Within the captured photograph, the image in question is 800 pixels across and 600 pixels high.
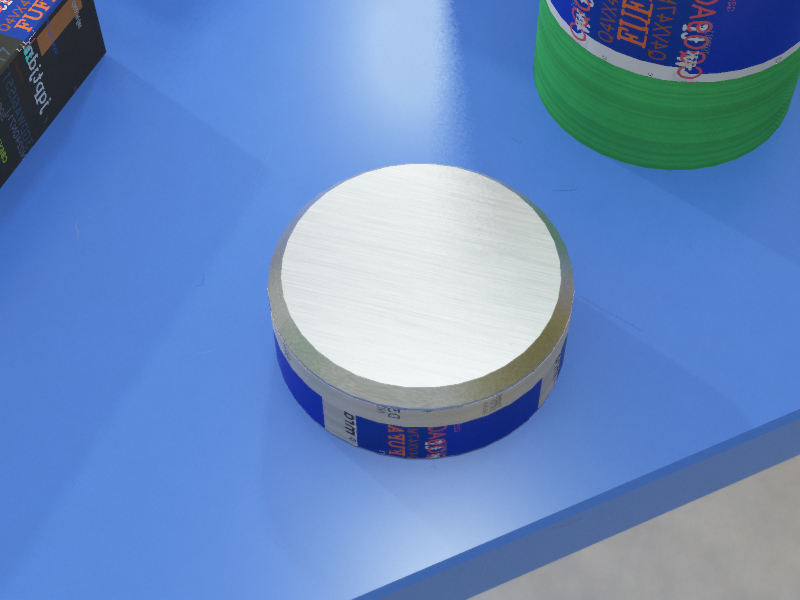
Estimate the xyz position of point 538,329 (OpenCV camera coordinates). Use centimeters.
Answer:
(3.7, 0.8, 36.6)

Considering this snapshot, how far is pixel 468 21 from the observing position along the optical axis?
0.49 metres

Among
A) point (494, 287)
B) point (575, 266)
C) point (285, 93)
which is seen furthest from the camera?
point (285, 93)

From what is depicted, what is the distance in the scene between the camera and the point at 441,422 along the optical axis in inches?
14.27

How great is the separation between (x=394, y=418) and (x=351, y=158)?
0.12 metres

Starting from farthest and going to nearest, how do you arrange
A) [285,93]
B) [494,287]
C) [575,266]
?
[285,93] → [575,266] → [494,287]

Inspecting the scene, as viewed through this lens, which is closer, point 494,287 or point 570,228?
point 494,287

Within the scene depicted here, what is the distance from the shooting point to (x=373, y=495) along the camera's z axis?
0.38 metres

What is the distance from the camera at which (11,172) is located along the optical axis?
0.44 metres

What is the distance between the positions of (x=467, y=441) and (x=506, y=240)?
57 millimetres

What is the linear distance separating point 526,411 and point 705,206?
0.339 feet

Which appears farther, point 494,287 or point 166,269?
point 166,269

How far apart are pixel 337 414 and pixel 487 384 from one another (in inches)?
1.69

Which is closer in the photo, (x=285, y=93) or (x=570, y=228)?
(x=570, y=228)

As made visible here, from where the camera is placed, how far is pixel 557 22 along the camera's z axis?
0.43 meters

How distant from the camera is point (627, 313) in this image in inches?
16.20

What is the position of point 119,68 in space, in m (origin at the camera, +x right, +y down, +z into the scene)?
(-0.097, -0.080, 0.473)

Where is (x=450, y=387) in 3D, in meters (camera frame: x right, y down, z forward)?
(0.013, 0.023, 0.356)

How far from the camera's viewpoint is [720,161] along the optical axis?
44.5cm

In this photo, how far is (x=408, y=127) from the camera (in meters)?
0.46

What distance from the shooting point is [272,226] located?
0.43m

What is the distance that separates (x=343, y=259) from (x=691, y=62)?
12.0 cm

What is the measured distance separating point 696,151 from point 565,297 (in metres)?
0.09
